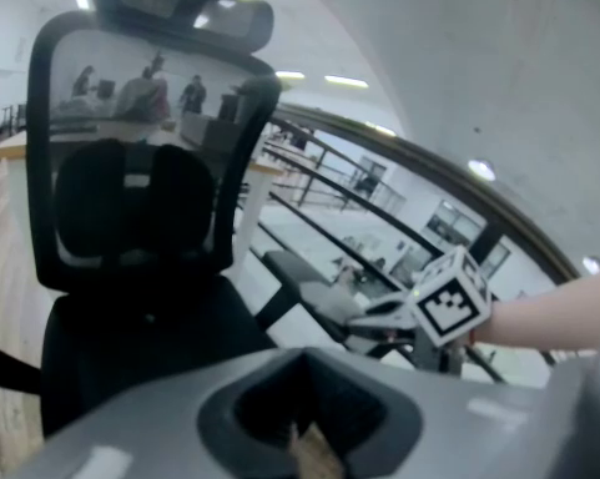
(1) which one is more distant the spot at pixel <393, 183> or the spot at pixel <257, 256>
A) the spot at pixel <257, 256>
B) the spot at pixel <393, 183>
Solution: B
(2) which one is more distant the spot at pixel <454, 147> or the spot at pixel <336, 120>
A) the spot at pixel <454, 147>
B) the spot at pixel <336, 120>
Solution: A
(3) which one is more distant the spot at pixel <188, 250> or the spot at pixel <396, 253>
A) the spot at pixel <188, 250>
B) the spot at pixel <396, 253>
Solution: B
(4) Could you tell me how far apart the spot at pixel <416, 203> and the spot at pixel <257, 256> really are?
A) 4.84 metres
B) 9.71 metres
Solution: A
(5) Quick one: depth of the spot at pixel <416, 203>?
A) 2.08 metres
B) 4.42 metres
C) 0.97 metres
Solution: B
